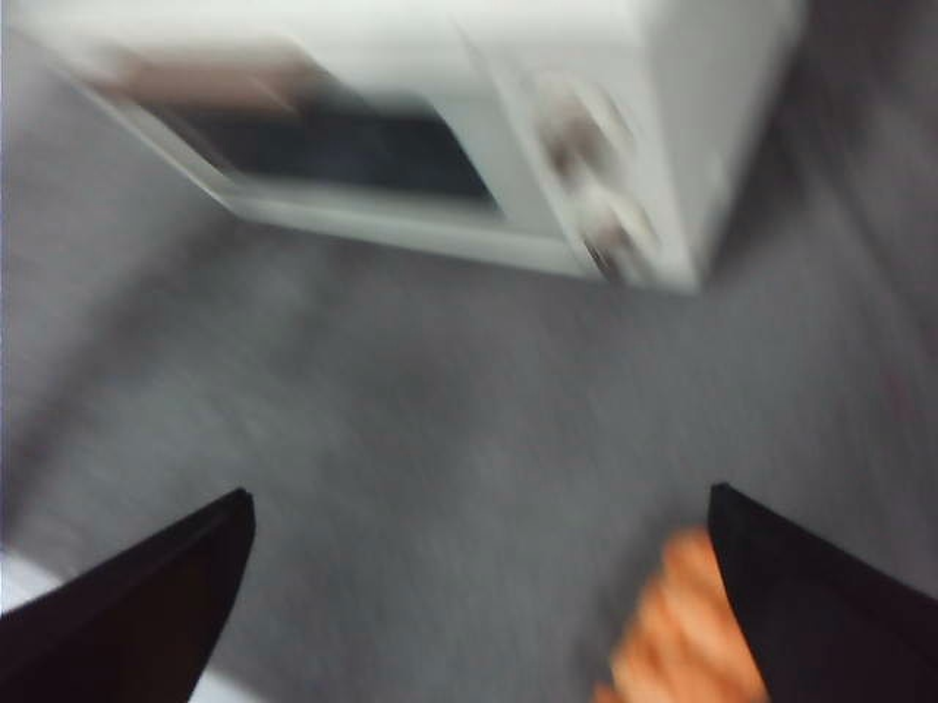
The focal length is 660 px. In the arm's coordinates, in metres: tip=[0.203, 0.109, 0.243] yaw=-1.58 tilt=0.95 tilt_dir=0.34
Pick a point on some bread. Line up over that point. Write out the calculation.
Bread: at (680, 633)
Where the gripper would land: (669, 620)
Error right in the picture ≈ 0.004 m
Error up in the picture ≈ -0.005 m
Picture right, in the arm's axes = (cos(yaw), sin(yaw)) = (cos(-1.58), sin(-1.58)) = (-0.009, -1.000)
Picture up, in the arm's axes = (-sin(yaw), cos(yaw)) = (1.000, -0.009)
Move = error right × picture right + error up × picture up = 0.004 × (-0.009, -1.000) + (-0.005) × (1.000, -0.009) = (-0.005, -0.004) m
Goal = tip + move = (0.203, 0.109) + (-0.005, -0.004) = (0.198, 0.105) m
Length of the move = √((-0.005)² + (-0.004)²) = 0.006 m
Lined up before the move (within 0.02 m)? 0.006 < 0.02, so yes
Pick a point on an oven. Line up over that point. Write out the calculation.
Oven: at (440, 132)
Where the gripper would land: (669, 620)
Error right in the picture ≈ -0.058 m
Error up in the picture ≈ 0.194 m
Picture right, in the arm's axes = (cos(yaw), sin(yaw)) = (cos(-1.58), sin(-1.58)) = (-0.009, -1.000)
Picture up, in the arm's axes = (-sin(yaw), cos(yaw)) = (1.000, -0.009)
Move = error right × picture right + error up × picture up = -0.058 × (-0.009, -1.000) + 0.194 × (1.000, -0.009) = (0.195, 0.056) m
Goal = tip + move = (0.203, 0.109) + (0.195, 0.056) = (0.398, 0.165) m
Length of the move = √(0.195² + 0.056²) = 0.203 m
Lined up before the move (within 0.02 m)? 0.203 ≥ 0.02, so no
